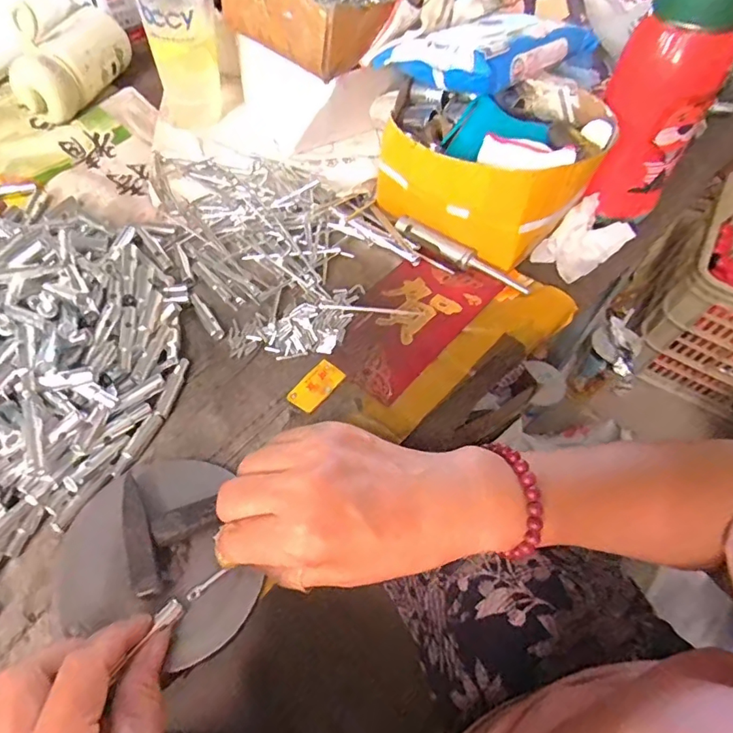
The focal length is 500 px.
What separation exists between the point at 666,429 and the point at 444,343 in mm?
978

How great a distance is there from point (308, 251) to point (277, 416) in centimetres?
16.5

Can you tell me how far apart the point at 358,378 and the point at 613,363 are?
2.286ft

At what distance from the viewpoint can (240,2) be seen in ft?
1.550

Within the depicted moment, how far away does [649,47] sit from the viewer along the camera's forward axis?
1.339ft

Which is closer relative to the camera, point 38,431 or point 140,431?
point 38,431

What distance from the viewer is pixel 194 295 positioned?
429 mm

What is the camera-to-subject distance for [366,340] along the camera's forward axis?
0.412 m

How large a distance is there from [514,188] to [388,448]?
0.239m

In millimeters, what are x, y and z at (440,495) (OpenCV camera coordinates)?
(38, 67, 261)

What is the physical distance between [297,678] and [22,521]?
23.28 inches

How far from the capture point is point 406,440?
36.1cm

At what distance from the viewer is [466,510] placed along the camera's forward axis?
26.0 centimetres

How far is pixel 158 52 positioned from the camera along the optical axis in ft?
1.668

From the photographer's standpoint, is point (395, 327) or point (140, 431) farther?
point (395, 327)

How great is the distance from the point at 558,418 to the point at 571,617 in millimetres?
683

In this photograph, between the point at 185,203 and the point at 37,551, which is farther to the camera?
the point at 185,203

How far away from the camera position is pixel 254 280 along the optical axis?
446 mm

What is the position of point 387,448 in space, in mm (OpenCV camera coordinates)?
(11, 45, 276)

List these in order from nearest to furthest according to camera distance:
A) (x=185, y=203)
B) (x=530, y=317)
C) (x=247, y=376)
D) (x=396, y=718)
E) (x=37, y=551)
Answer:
(x=37, y=551), (x=247, y=376), (x=530, y=317), (x=185, y=203), (x=396, y=718)

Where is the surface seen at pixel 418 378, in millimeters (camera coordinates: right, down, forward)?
(40, 9, 393)

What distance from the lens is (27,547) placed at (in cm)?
30.7

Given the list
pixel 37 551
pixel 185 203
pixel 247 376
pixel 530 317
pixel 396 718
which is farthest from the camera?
pixel 396 718
